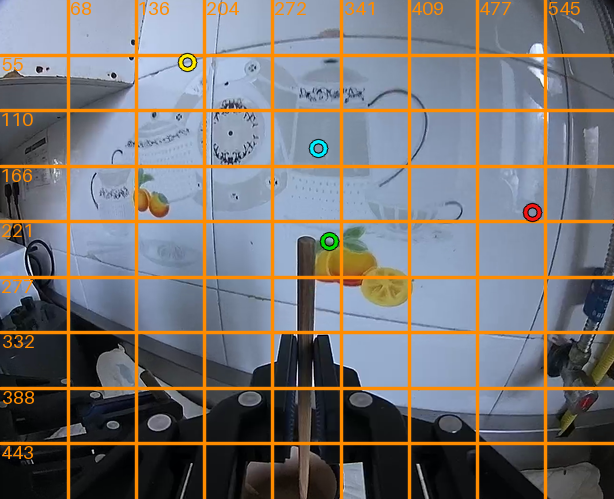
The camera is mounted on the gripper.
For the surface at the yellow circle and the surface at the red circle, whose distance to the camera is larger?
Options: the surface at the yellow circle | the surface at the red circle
the surface at the yellow circle

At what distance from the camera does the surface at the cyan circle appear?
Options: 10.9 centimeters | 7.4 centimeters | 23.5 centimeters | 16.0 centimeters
23.5 centimeters

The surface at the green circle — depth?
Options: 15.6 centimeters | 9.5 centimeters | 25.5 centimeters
25.5 centimeters

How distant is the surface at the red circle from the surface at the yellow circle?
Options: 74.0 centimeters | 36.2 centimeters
36.2 centimeters

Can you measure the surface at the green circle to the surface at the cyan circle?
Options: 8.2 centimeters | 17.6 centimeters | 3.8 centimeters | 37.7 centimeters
8.2 centimeters

